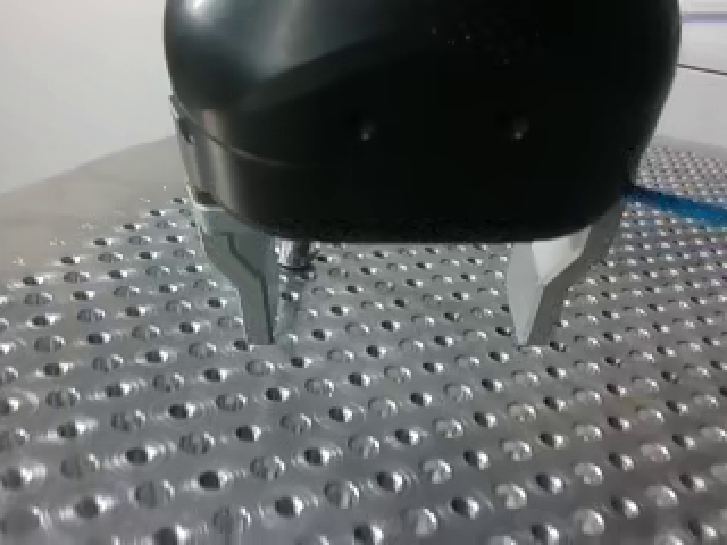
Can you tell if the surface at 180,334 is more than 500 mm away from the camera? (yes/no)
no
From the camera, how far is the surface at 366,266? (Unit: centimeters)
approximately 29.4 cm
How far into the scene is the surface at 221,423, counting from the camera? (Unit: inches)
approximately 7.3 in
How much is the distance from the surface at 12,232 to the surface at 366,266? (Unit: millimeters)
approximately 142 mm
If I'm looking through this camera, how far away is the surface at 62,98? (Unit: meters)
approximately 1.378 m
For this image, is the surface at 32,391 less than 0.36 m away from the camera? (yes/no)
yes
